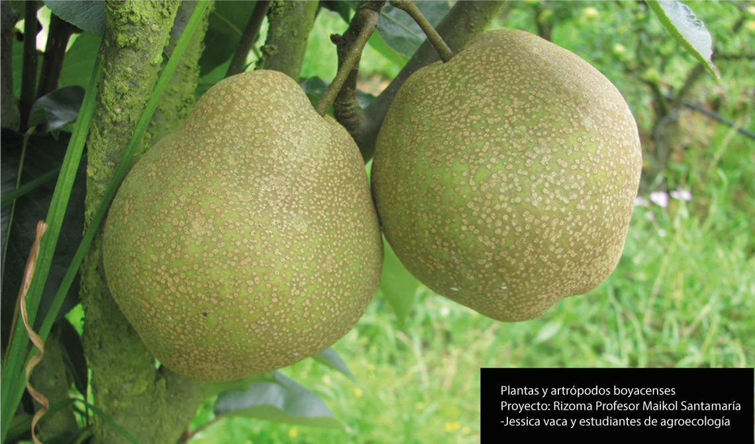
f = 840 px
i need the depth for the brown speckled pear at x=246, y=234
I'd say 225mm.

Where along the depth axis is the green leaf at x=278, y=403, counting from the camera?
Its depth is about 371mm.

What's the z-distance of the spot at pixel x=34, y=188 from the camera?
The spot at pixel x=34, y=188 sits about 262mm away.

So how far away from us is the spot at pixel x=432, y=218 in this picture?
That's 239mm.

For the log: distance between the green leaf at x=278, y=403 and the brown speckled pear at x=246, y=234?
It comes to 165mm.

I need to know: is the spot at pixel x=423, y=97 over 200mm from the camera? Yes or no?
yes

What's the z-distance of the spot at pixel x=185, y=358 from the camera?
The camera is 238mm from the spot at pixel x=185, y=358.

